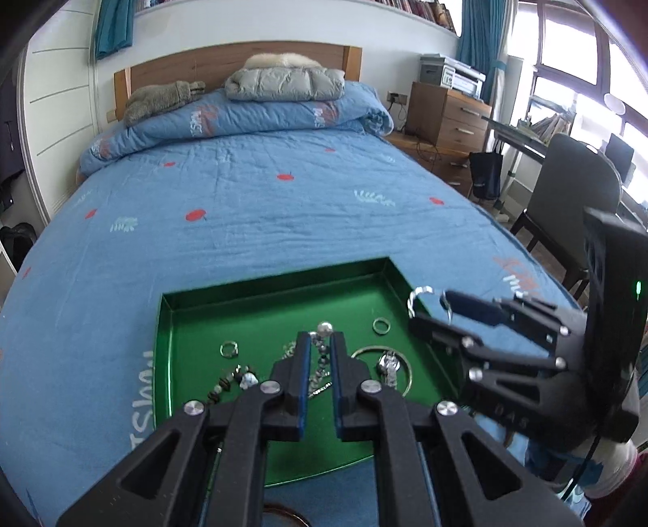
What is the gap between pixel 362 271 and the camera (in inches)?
12.93

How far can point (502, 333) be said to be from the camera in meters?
0.282

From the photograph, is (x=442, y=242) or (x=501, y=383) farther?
(x=442, y=242)

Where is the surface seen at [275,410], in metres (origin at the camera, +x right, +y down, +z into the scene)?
(-0.015, 0.046, 0.073)

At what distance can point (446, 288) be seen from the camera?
34.2cm

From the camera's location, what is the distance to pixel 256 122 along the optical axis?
2.942 feet

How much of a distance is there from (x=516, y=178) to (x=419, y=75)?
3.453ft

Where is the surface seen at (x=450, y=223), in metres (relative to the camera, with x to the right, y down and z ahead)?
(0.289, -0.110, 0.494)

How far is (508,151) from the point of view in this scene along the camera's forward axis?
1.317m

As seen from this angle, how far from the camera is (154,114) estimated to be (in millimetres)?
741

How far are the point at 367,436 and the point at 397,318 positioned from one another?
0.239 m

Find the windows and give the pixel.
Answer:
[575, 61]

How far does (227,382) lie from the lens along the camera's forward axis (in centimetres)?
20.9

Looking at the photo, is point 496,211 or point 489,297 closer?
point 489,297

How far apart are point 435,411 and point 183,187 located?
0.651m

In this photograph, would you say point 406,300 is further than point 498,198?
No

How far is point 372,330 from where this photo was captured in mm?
278

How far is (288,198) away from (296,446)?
1.458 feet
